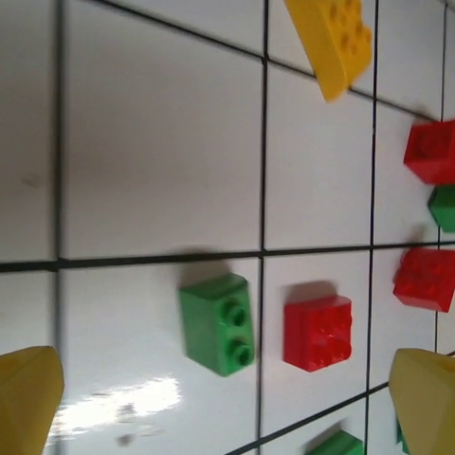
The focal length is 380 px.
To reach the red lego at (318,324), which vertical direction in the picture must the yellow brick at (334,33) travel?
Down.

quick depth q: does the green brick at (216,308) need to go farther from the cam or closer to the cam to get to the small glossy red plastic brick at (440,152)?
Farther.

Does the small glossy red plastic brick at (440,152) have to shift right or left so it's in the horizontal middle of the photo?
Left.

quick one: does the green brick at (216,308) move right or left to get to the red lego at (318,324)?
Right.

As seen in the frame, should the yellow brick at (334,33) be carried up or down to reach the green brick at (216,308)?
Down.

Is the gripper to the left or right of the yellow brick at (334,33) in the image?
Left.

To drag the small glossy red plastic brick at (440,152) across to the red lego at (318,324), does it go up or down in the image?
Down.

